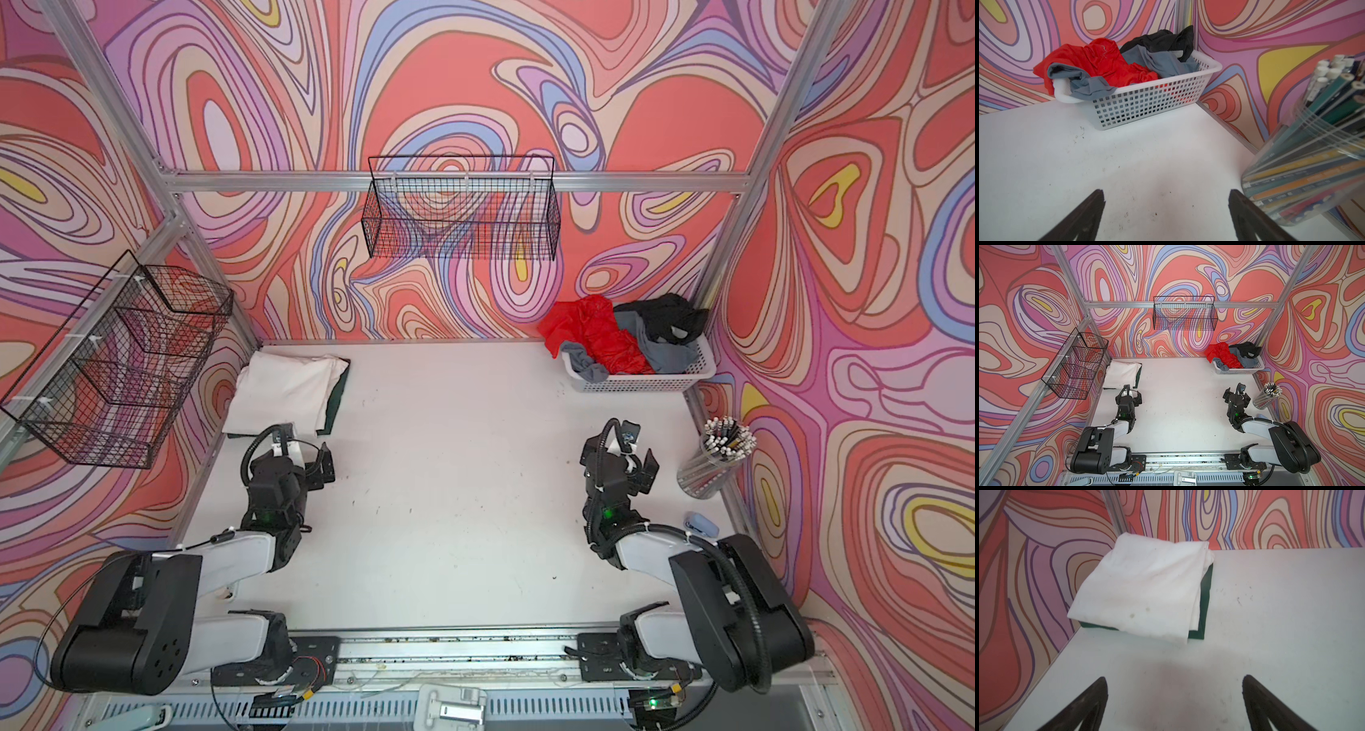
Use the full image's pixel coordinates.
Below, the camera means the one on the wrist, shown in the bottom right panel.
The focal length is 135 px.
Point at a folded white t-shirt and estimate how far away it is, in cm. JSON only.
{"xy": [1142, 587], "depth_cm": 22.7}
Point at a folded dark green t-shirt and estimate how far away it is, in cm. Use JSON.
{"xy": [1206, 598], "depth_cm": 27.1}
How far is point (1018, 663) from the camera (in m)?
0.23
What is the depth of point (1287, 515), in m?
0.35
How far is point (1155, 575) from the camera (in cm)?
24.3
